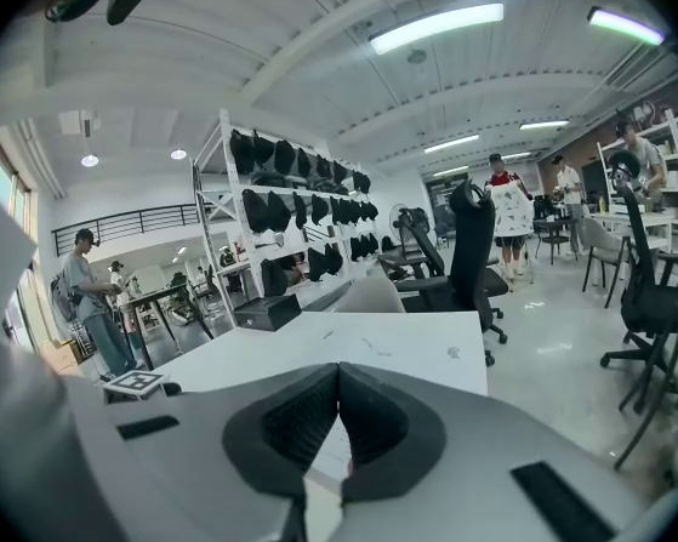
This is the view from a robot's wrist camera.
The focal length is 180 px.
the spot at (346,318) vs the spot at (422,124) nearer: spot at (346,318)
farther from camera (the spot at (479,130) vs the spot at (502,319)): spot at (479,130)
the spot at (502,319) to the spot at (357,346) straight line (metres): 1.6
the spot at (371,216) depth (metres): 2.3
